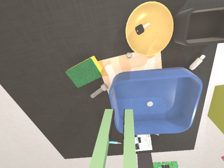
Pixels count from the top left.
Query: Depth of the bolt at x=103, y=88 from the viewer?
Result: 392 mm.
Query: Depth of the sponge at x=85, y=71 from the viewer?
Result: 358 mm.
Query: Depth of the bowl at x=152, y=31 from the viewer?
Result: 305 mm.
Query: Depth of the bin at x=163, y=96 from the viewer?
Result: 390 mm.
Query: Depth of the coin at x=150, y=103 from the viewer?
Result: 413 mm.
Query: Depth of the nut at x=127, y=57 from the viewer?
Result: 344 mm.
